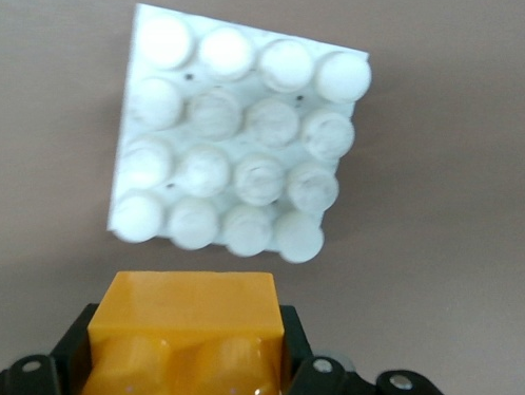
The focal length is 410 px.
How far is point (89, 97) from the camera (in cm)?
22.4
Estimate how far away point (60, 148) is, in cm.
23.1
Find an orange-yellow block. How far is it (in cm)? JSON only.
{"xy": [193, 338], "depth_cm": 12.8}
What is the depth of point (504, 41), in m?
0.235
